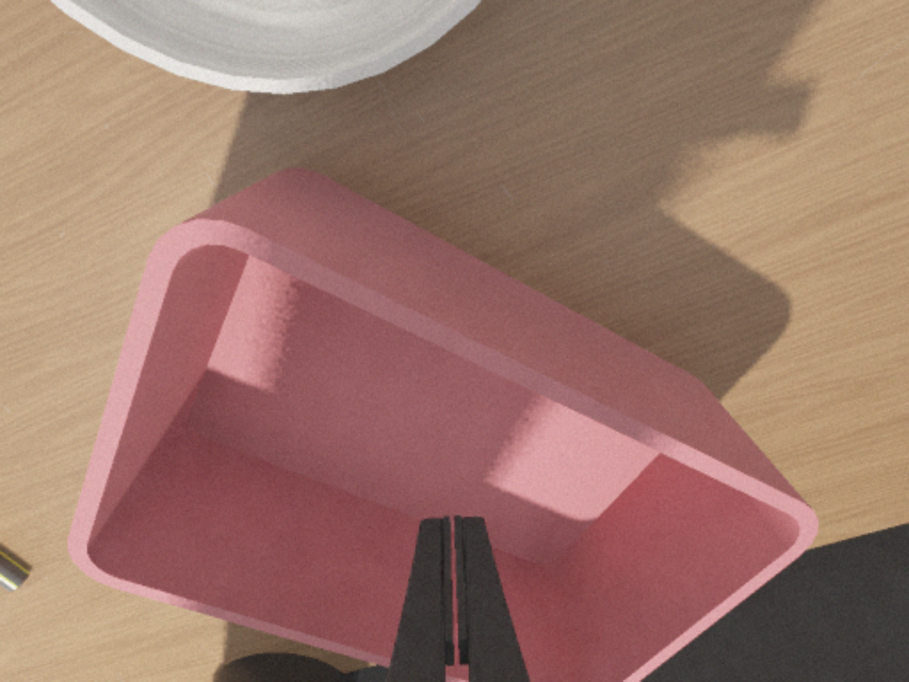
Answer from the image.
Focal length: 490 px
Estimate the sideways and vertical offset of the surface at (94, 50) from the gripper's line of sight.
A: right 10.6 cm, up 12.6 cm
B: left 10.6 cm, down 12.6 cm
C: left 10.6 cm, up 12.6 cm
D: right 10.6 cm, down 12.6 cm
C
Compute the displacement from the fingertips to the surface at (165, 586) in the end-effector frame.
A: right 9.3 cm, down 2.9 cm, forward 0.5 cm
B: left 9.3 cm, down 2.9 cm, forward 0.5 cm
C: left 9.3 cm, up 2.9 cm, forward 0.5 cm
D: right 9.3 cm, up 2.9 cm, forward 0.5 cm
B
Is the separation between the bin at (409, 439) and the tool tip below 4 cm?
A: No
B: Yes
A
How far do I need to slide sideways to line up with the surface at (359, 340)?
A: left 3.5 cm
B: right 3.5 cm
A
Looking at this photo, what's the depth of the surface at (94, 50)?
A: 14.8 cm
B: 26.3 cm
A
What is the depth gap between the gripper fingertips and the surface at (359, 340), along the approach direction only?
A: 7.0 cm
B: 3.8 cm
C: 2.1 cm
A
